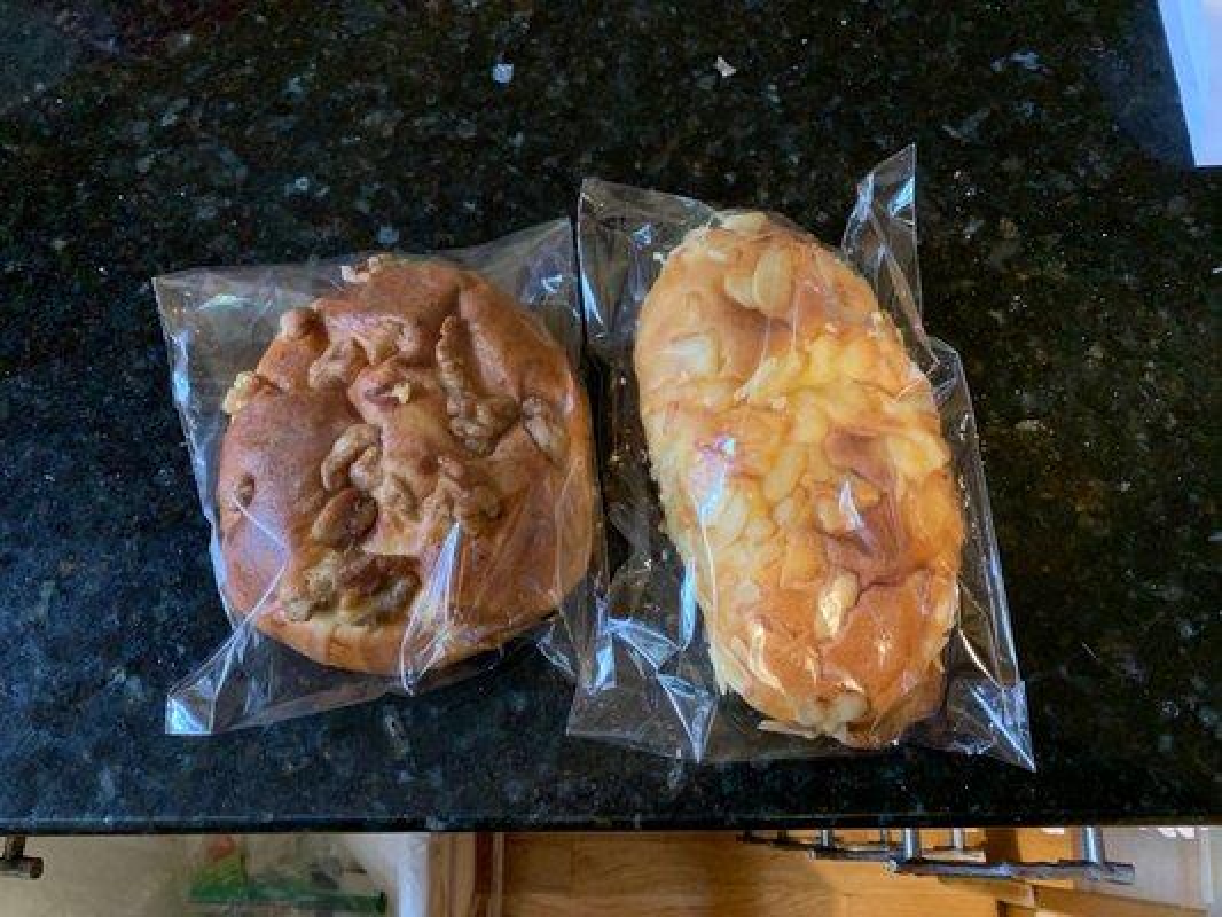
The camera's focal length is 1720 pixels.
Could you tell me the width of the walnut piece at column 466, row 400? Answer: 0.018 m.
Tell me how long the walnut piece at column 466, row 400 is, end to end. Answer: 0.040 m.
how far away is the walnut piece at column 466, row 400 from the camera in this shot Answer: 0.514 m.
